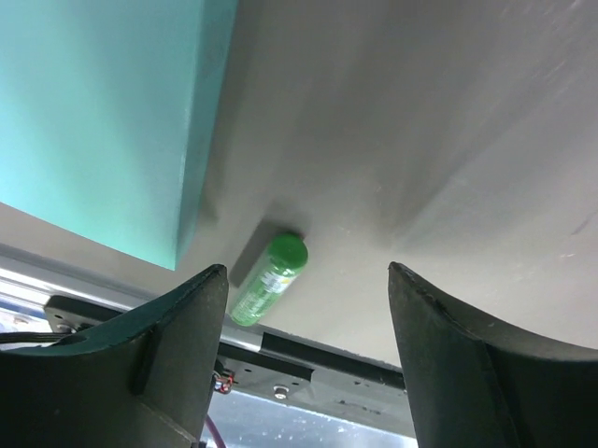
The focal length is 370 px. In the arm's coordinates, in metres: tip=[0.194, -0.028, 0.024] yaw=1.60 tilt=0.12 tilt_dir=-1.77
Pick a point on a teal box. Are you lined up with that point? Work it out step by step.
Teal box: at (110, 83)
Going straight down, the gripper lands at: (307, 261)
Offset right in the picture ≈ -0.045 m
Offset up in the picture ≈ 0.083 m
Picture right, in the arm's axes = (cos(yaw), sin(yaw)) = (cos(1.60), sin(1.60)) = (-0.029, 1.000)
Picture up, in the arm's axes = (-sin(yaw), cos(yaw)) = (-1.000, -0.029)
Move = offset right × picture right + offset up × picture up = -0.045 × (-0.029, 1.000) + 0.083 × (-1.000, -0.029) = (-0.082, -0.047) m
Goal = tip + move = (0.194, -0.028) + (-0.082, -0.047) = (0.112, -0.075) m
Distance to move = √((-0.082)² + (-0.047)²) = 0.095 m
Lined up (within 0.02 m)? 0.095 ≥ 0.02, so no
